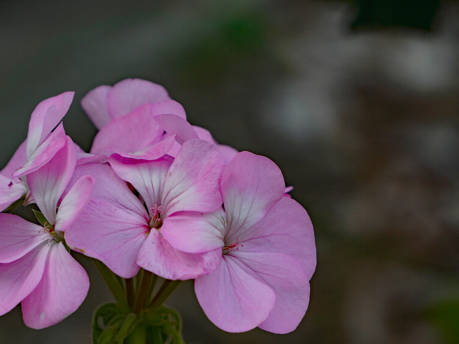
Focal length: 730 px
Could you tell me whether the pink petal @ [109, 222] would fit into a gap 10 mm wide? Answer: No.
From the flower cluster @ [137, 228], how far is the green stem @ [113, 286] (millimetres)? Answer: They're about 20 mm apart.
